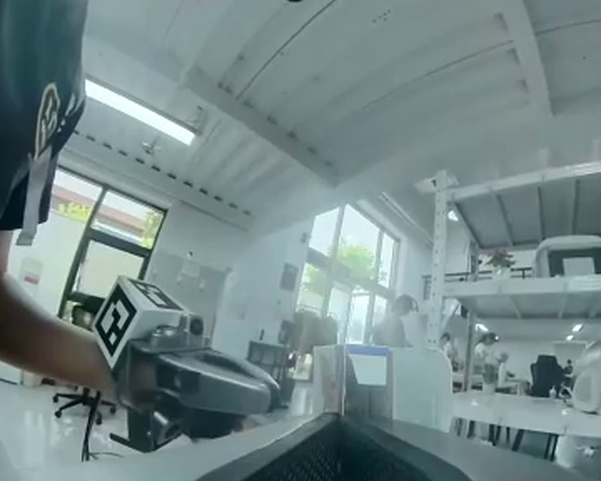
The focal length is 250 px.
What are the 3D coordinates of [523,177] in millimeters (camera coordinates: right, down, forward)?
(813, -274, 730)

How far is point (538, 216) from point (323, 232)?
4.110m

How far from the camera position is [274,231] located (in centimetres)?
350.6

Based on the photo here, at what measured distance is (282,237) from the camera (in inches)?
168.70

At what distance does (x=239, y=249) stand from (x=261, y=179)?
3.997ft

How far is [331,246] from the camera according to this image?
16.280ft

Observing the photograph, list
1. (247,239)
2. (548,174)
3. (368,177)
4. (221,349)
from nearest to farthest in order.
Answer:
(548,174), (368,177), (221,349), (247,239)

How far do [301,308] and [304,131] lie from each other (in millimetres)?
2933

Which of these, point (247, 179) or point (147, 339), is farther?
point (247, 179)

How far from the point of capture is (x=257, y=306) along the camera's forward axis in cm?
370.4

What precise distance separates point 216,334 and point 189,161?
211.7cm

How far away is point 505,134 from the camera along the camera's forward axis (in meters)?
1.365

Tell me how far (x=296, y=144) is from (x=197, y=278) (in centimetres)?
194.9

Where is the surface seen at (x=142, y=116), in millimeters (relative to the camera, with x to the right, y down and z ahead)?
(-1259, -1002, 1859)

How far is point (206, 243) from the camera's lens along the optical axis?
3.519 meters

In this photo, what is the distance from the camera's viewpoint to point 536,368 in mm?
2109

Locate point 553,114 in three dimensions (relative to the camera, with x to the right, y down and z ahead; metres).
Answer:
(1.545, -0.910, 1.087)

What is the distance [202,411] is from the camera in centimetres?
20.1

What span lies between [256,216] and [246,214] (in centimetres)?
16.3

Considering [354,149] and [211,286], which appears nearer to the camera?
[354,149]

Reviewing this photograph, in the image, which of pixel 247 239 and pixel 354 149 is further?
pixel 247 239

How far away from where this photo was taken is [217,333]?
3.103 m

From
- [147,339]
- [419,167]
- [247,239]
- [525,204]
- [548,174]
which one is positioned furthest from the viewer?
[247,239]
